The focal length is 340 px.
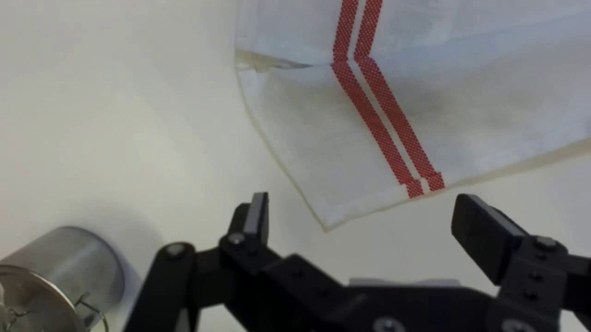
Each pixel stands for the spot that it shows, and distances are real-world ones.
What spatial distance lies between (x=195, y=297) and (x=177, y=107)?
179 mm

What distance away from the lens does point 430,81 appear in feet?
0.72

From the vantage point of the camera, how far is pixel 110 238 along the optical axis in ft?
0.97

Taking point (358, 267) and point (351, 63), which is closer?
point (351, 63)

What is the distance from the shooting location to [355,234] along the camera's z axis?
26.0cm

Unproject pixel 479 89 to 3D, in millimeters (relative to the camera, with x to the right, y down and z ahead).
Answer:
(117, -49, 215)

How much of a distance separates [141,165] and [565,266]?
267mm

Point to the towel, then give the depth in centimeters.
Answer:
(304, 134), 24.2 centimeters

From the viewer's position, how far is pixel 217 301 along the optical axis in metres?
0.11

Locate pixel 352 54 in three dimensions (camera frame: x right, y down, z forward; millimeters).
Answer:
(37, -74, 222)

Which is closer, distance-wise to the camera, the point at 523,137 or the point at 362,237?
the point at 523,137

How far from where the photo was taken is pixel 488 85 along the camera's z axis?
214mm

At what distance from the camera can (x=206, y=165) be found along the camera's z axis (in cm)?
26.2

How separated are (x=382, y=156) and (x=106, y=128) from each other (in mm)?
213

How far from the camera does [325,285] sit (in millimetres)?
87

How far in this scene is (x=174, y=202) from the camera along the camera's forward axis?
276mm

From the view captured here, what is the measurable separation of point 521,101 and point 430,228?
4.05 inches
